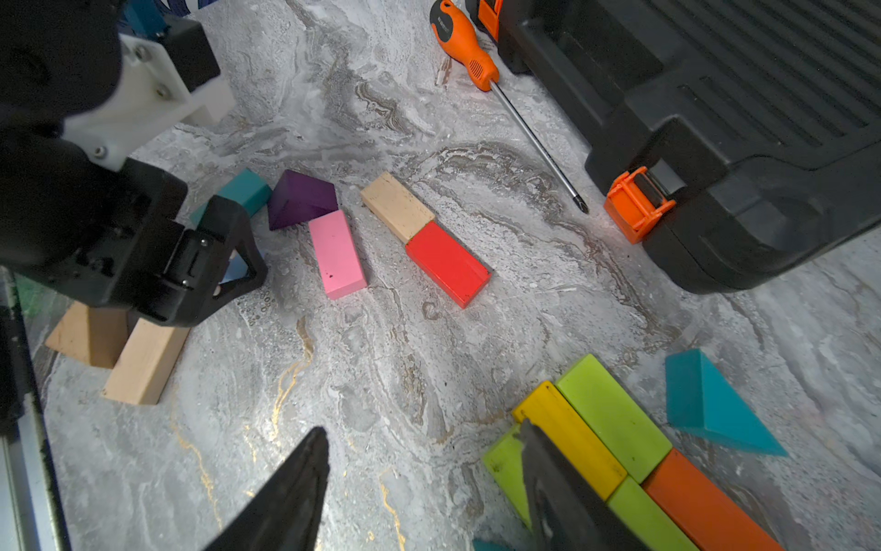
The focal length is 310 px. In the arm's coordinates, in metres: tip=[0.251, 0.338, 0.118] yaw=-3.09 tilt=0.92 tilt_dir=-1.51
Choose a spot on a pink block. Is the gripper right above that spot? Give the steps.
Pink block: pixel (344, 280)
Going straight down, the gripper lands at: (430, 437)
Offset right in the picture ≈ -0.061 m
Offset up in the picture ≈ 0.092 m
Picture right, in the arm's axes = (cos(yaw), sin(yaw)) = (cos(-3.09), sin(-3.09)) = (-0.999, -0.052)
Picture up, in the arm's axes = (-sin(yaw), cos(yaw)) = (0.052, -0.999)
Move = offset right * picture right + offset up * picture up = -0.061 * (-0.999, -0.052) + 0.092 * (0.052, -0.999) = (0.066, -0.089) m
New position = tip + move = (0.251, 0.338) + (0.066, -0.089) = (0.317, 0.249) m
Distance to move = sqrt(0.066^2 + (-0.089)^2) = 0.111 m
Lined up (within 0.02 m)? 0.111 >= 0.02, so no
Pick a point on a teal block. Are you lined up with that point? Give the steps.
Teal block: pixel (708, 410)
Going straight down, the gripper lands at: (430, 437)
Offset right in the picture ≈ 0.150 m
Offset up in the picture ≈ 0.013 m
Picture right, in the arm's axes = (cos(yaw), sin(yaw)) = (cos(-3.09), sin(-3.09)) = (-0.999, -0.052)
Picture up, in the arm's axes = (-sin(yaw), cos(yaw)) = (0.052, -0.999)
Move = offset right * picture right + offset up * picture up = 0.150 * (-0.999, -0.052) + 0.013 * (0.052, -0.999) = (-0.149, -0.021) m
New position = tip + move = (0.251, 0.338) + (-0.149, -0.021) = (0.102, 0.317) m
Distance to move = sqrt((-0.149)^2 + (-0.021)^2) = 0.150 m
Lined up (within 0.02 m)? 0.150 >= 0.02, so no
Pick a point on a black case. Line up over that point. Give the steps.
Black case: pixel (735, 90)
Going straight down, the gripper lands at: (430, 437)
Offset right in the picture ≈ 0.185 m
Offset up in the picture ≈ 0.177 m
Picture right, in the arm's axes = (cos(yaw), sin(yaw)) = (cos(-3.09), sin(-3.09)) = (-0.999, -0.052)
Picture up, in the arm's axes = (-sin(yaw), cos(yaw)) = (0.052, -0.999)
Move = offset right * picture right + offset up * picture up = 0.185 * (-0.999, -0.052) + 0.177 * (0.052, -0.999) = (-0.176, -0.186) m
New position = tip + move = (0.251, 0.338) + (-0.176, -0.186) = (0.075, 0.152) m
Distance to move = sqrt((-0.176)^2 + (-0.186)^2) = 0.256 m
Lined up to begin with (within 0.02 m)? 0.256 >= 0.02, so no
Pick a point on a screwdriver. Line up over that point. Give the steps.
Screwdriver: pixel (451, 24)
Going straight down, the gripper lands at: (430, 437)
Offset right in the picture ≈ 0.019 m
Offset up in the picture ≈ 0.335 m
Picture right, in the arm's axes = (cos(yaw), sin(yaw)) = (cos(-3.09), sin(-3.09)) = (-0.999, -0.052)
Picture up, in the arm's axes = (-sin(yaw), cos(yaw)) = (0.052, -0.999)
Move = offset right * picture right + offset up * picture up = 0.019 * (-0.999, -0.052) + 0.335 * (0.052, -0.999) = (-0.002, -0.336) m
New position = tip + move = (0.251, 0.338) + (-0.002, -0.336) = (0.249, 0.002) m
Distance to move = sqrt((-0.002)^2 + (-0.336)^2) = 0.336 m
Lined up to begin with (within 0.02 m)? 0.336 >= 0.02, so no
